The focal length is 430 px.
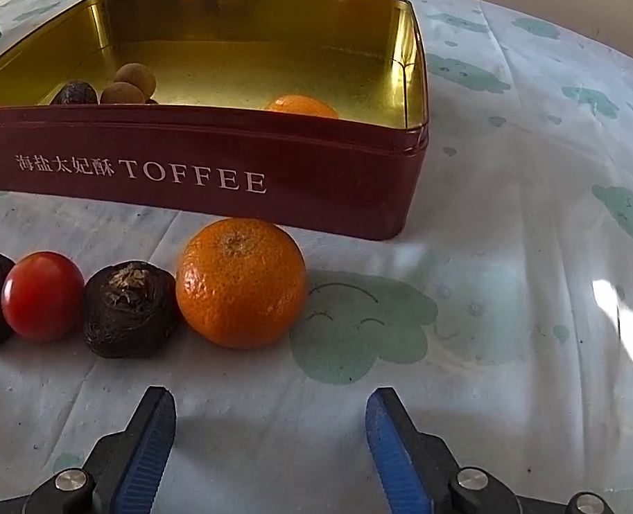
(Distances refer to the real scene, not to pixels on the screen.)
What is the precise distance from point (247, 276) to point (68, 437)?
78 millimetres

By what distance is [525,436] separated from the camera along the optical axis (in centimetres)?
11.9

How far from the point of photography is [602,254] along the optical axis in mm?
175

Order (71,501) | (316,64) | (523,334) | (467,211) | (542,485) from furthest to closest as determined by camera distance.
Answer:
(316,64) > (467,211) > (523,334) > (542,485) > (71,501)

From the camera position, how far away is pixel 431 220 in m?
0.178

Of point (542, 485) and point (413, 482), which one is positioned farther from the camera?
point (542, 485)

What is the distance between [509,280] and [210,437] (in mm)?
126

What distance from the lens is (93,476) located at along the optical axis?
72mm

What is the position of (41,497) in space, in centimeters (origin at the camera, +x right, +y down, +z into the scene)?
(-5.0, 4.5, 5.8)

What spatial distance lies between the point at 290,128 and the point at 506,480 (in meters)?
0.132

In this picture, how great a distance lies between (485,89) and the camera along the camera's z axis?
0.265 meters

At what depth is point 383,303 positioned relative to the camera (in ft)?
0.493

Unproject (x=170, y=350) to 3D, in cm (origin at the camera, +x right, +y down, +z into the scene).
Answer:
(-4.8, 3.0, 13.2)

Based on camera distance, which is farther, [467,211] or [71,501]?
[467,211]

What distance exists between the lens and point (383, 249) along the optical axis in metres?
0.166

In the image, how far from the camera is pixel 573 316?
0.150m

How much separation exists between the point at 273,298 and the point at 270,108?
91 mm

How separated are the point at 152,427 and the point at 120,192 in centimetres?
11.3

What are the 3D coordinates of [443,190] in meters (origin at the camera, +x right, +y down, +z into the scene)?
(0.059, -0.031, 0.191)

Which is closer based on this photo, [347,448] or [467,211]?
[347,448]

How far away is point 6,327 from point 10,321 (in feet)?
0.051

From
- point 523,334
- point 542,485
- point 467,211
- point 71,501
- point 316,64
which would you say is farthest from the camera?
point 316,64

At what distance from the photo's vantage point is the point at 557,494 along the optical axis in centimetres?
10.6
